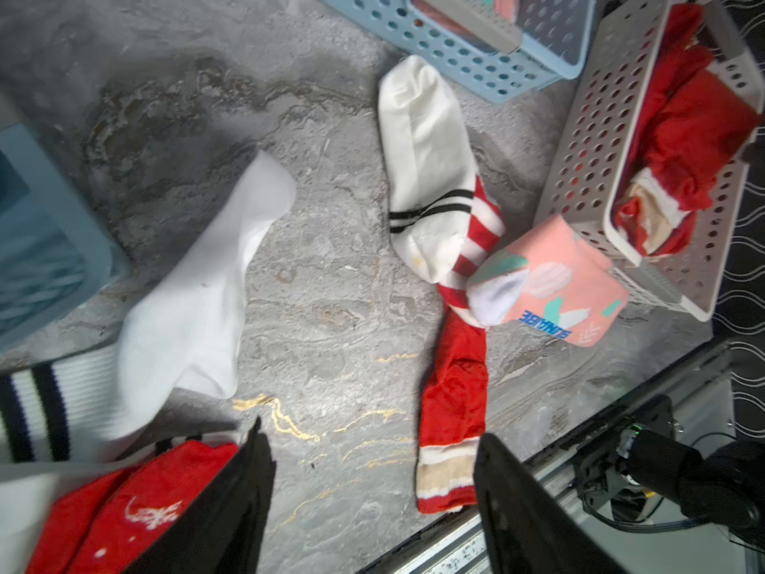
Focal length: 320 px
The blue basket at (550, 58) sits 277 mm from the gripper's fingertips.
The side of the gripper that the white basket at (591, 158) is on is the right.
To bring the jaws onto the white basket at (591, 158) vertically in the wrist view, the gripper should travel 40 mm up.
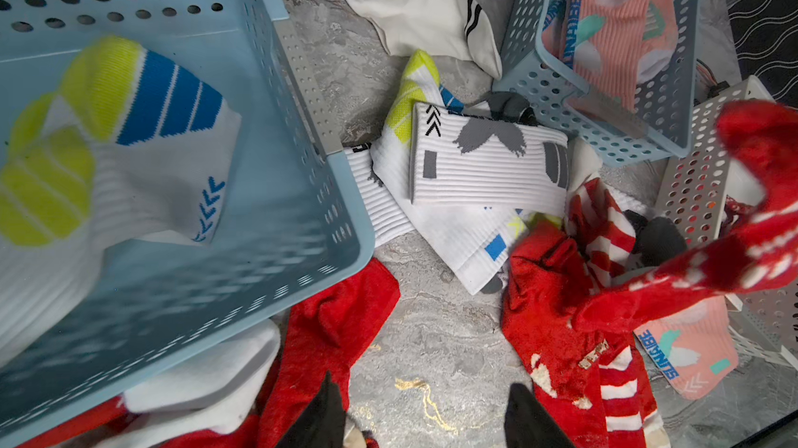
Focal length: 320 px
The white sock at (421, 11) sits 328 mm from the gripper's fingertips.
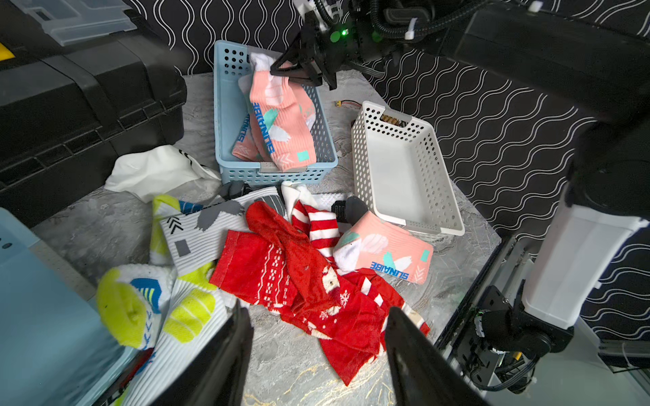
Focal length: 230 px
The salmon-pink sock at (276, 109) sits 382 mm from the gripper's fingertips.
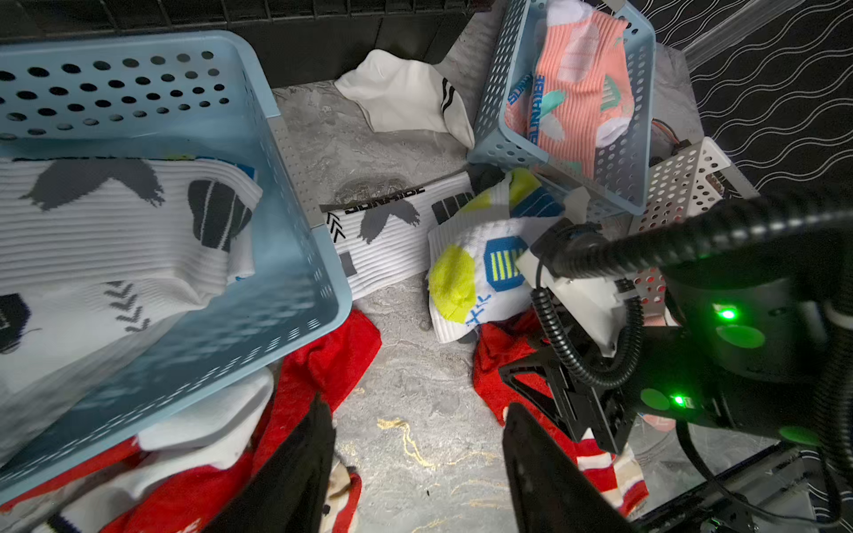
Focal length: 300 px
The salmon sock at (575, 63) sits 428 mm from the gripper's fingertips.
